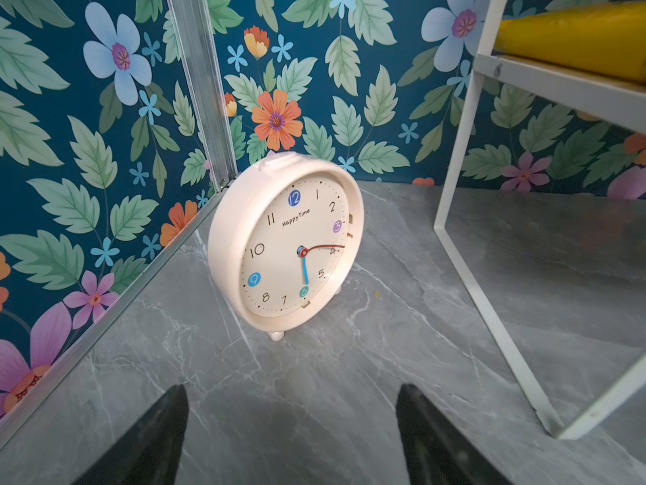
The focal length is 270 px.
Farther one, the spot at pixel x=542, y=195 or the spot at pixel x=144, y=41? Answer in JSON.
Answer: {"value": "spot at pixel x=542, y=195"}
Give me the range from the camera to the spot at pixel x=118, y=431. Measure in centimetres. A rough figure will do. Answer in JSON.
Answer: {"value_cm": 16}
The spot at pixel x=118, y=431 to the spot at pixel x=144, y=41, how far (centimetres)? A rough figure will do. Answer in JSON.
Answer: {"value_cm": 40}
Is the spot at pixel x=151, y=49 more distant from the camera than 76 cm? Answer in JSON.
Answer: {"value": false}
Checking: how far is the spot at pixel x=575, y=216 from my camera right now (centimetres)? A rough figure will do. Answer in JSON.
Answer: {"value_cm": 36}
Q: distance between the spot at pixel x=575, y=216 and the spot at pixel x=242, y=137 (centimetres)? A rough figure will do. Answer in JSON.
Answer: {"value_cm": 48}
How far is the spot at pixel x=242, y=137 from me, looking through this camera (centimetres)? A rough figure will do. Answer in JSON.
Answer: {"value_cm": 47}
